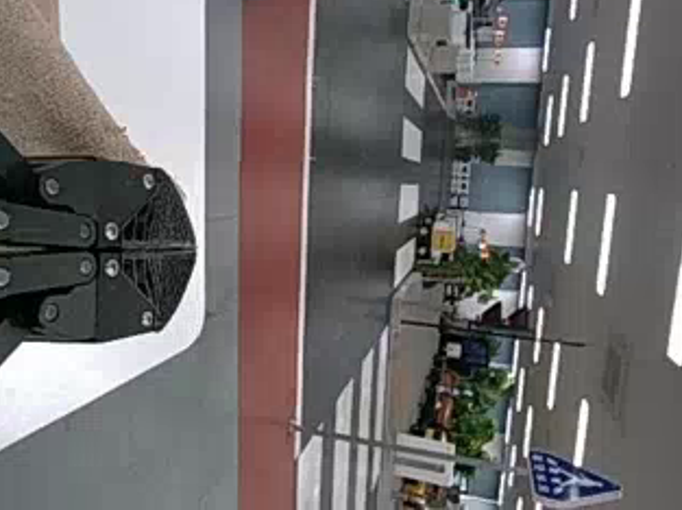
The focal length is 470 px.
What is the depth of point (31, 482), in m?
1.278
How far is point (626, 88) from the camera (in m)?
5.600
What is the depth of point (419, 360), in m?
9.904
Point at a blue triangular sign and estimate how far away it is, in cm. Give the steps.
Pixel: (569, 487)
Endpoints: (530, 479), (611, 479)
Size in the image = 611 - 530 = 81 px
True size ≈ 47.0 cm
Depth = focal length · true size / size in the image = 470 · 47.0 / 81 = 272.7 cm
